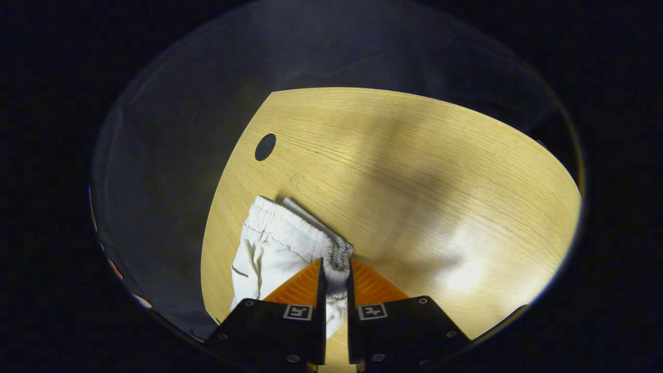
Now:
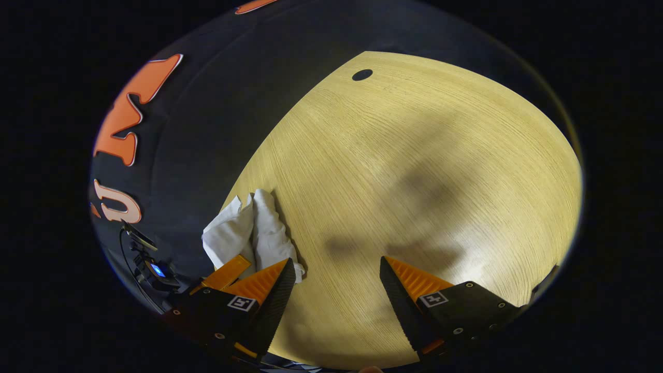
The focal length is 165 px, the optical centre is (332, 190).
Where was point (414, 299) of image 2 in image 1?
on the gripper
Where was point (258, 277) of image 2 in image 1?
on the gripper
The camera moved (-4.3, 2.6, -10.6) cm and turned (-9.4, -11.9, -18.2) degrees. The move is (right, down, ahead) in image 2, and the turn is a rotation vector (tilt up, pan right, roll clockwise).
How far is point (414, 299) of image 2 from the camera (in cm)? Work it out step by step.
Same point in image 1: it moves with the camera, so can't triangulate
Estimated depth: about 6.8 cm
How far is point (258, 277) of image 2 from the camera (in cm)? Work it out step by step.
Same point in image 1: it moves with the camera, so can't triangulate
Estimated depth: about 10.2 cm
